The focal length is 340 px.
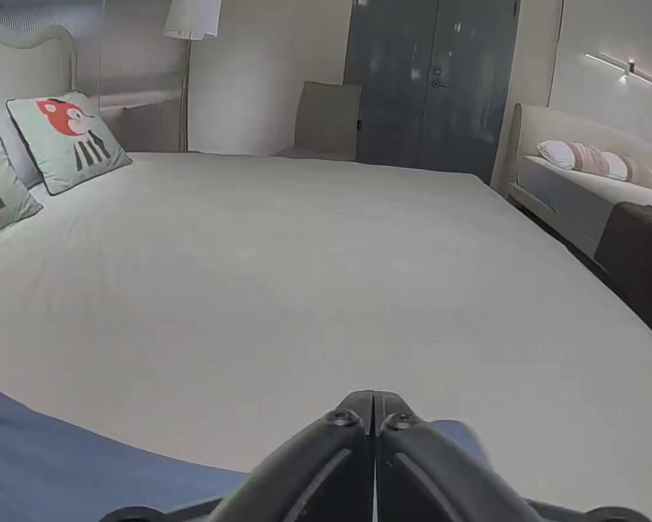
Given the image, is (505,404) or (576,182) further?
(576,182)

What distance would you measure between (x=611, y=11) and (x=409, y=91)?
91.74 inches

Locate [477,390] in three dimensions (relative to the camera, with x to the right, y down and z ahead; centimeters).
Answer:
(16.6, 14.8, 34.5)

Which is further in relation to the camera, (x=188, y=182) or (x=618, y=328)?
(x=188, y=182)

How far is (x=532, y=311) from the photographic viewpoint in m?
0.481

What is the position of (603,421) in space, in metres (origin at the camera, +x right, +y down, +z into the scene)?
(0.307, 0.192, 0.279)

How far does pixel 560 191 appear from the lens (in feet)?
6.367

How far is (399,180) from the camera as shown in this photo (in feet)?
3.816

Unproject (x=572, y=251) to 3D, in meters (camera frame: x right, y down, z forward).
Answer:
(1.603, -0.049, 1.856)

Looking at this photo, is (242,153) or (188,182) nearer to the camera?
(188,182)

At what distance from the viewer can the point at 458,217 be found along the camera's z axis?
862 mm

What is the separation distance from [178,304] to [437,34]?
293.8 centimetres

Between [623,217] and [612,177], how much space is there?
1279 millimetres

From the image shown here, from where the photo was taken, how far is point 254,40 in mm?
2476

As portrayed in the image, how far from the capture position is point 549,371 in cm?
36.1

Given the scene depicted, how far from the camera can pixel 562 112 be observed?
94.15 inches

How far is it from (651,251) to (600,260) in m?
0.386

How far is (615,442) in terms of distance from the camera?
0.817 feet

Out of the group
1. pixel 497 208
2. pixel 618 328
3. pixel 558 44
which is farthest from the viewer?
pixel 558 44

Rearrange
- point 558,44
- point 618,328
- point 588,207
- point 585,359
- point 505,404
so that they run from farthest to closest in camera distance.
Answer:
point 558,44
point 588,207
point 618,328
point 585,359
point 505,404

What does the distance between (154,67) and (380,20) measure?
182.1 centimetres

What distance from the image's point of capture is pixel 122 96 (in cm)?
182.5

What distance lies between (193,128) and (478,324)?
9.841ft
